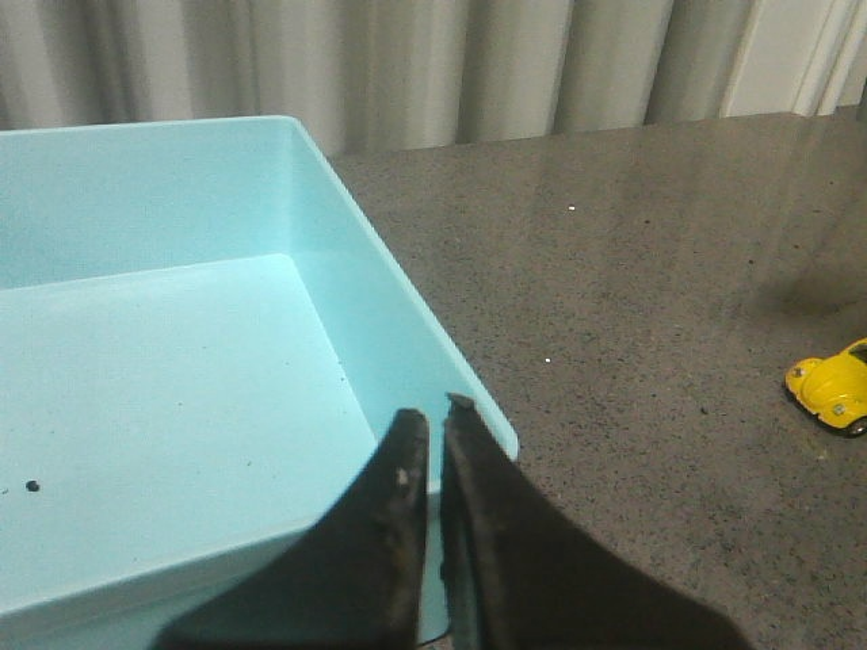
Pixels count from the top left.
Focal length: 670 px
After mirroring the image top-to-bottom, is the yellow beetle located at (829,386) on the right or left side?
Right
If the robot shifts sideways to the camera's right, does it go away from or toward the yellow beetle located at (829,386)?
Toward
